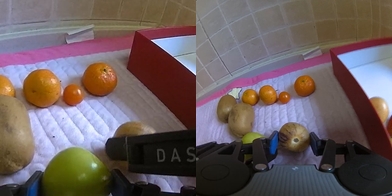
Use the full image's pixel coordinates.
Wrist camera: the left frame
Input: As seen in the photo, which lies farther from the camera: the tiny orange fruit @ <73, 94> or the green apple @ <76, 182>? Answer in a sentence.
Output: In terms of distance to the camera, between the tiny orange fruit @ <73, 94> and the green apple @ <76, 182> the larger belongs to the tiny orange fruit.
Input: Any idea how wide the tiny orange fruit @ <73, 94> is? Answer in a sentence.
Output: The true width of the tiny orange fruit @ <73, 94> is 23 mm.
